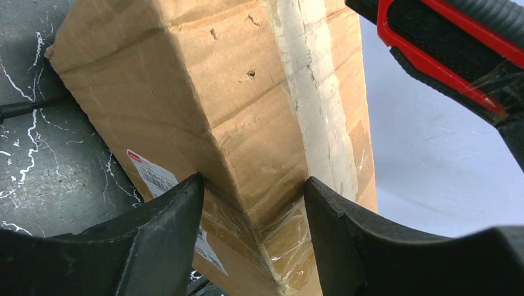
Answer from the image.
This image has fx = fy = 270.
Prompt: Given the location of the red-and-black utility knife at (453, 39), what camera-frame translation (left/right, up/down, forward/back) would bring the white label at (202, 248) to it? [centimetres] No need to be exact. Count right and up and forward as positive. Answer in JSON.
Response: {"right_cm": 11, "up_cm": 11, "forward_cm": -12}

Prompt: Which way must the box at (215, 84) move to reach the red-and-black utility knife at (453, 39), left or right? Answer in JSON.
Response: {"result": "right"}

Prompt: To land on the red-and-black utility knife at (453, 39), should the box at (215, 84) move up or down on screen? Answer in JSON.
Response: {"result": "up"}

Prompt: With respect to the camera, is the box at (215, 84) moved farther or closer when it's brought to the white label at (202, 248)? Answer in JSON.
Response: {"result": "farther"}

